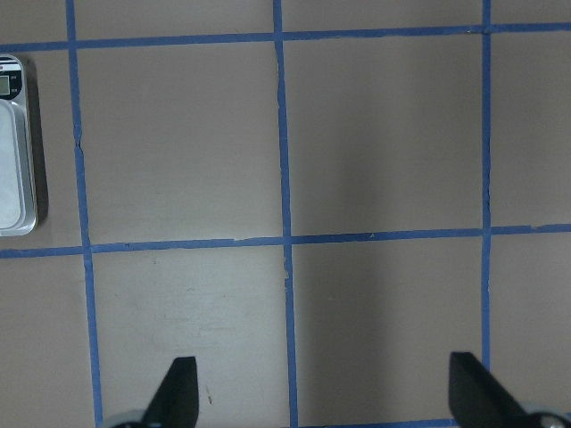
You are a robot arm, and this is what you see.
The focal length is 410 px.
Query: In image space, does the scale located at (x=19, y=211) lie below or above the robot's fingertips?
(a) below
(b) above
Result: b
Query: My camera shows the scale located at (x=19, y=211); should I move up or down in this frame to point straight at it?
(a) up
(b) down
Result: a
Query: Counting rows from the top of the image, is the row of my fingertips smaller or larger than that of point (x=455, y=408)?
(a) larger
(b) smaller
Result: b
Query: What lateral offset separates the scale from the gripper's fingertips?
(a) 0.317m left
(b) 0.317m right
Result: a
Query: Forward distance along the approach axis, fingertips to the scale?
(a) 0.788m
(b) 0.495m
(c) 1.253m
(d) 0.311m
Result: d
